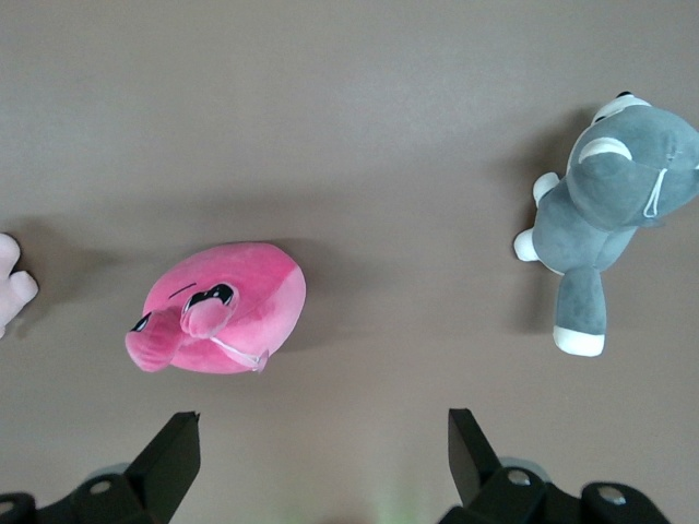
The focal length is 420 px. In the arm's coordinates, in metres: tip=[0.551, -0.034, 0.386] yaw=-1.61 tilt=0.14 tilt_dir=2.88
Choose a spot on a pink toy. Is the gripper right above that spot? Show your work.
Pink toy: pixel (224, 308)
Where the gripper would land: (350, 233)
Gap right in the picture ~ -0.107 m
Gap up in the picture ~ -0.033 m
Picture right, in the arm's axes = (cos(yaw), sin(yaw)) = (cos(-1.61), sin(-1.61)) = (-0.039, -0.999)
Picture up, in the arm's axes = (-sin(yaw), cos(yaw)) = (0.999, -0.039)
Move = gap right * picture right + gap up * picture up = -0.107 * (-0.039, -0.999) + (-0.033) * (0.999, -0.039) = (-0.029, 0.108) m
Target = tip + move = (0.551, -0.034) + (-0.029, 0.108) = (0.522, 0.074) m
Length of the move = sqrt((-0.029)**2 + 0.108**2) = 0.112 m
Lined up (within 0.02 m)? 0.112 >= 0.02, so no
